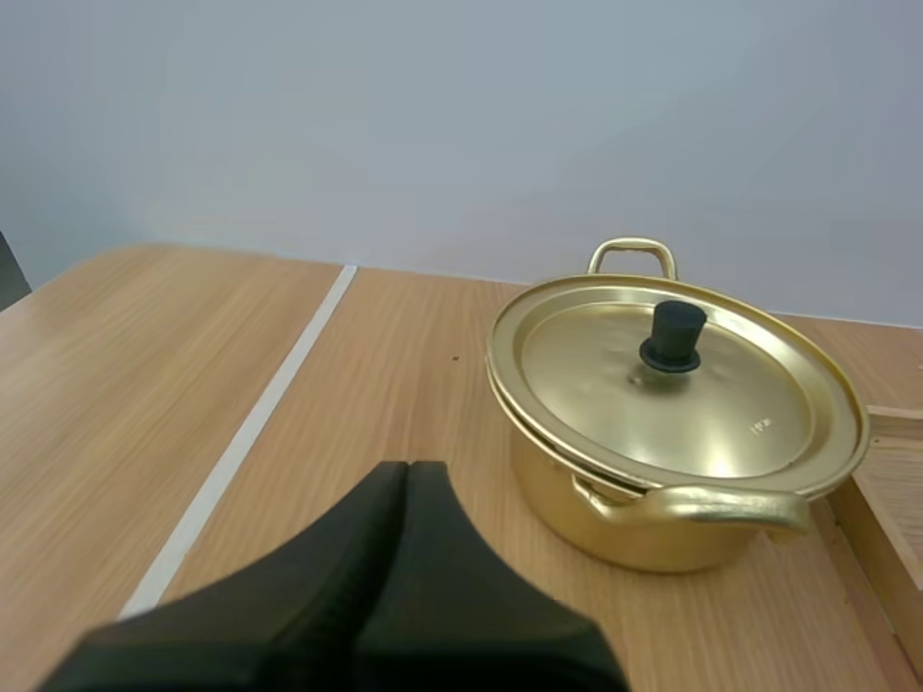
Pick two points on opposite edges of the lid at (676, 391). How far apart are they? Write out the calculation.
Actual size: about 16.7 cm
Edge pixels: (525, 293), (828, 489)
Size in the image = sqrt((828 - 525)^2 + (489 - 293)^2) = 361 px
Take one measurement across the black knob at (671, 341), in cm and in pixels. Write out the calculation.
Actual size: about 3.2 cm
Edge pixels: (668, 372), (677, 302)
Size in the image = sqrt((677 - 668)^2 + (372 - 302)^2) = 71 px
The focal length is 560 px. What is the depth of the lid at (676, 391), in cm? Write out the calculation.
Depth = focal length * actual size / size in the image = 560 * 16.7 / 361 = 25.9 cm
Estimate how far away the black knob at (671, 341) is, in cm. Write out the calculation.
Depth = focal length * actual size / size in the image = 560 * 3.2 / 71 = 25.2 cm
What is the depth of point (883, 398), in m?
0.376
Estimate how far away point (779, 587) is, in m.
0.253
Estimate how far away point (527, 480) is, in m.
0.270
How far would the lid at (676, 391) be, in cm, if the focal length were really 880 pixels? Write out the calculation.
Depth = focal length * actual size / size in the image = 880 * 16.7 / 361 = 40.7 cm
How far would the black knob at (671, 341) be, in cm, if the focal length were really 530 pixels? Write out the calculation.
Depth = focal length * actual size / size in the image = 530 * 3.2 / 71 = 23.9 cm
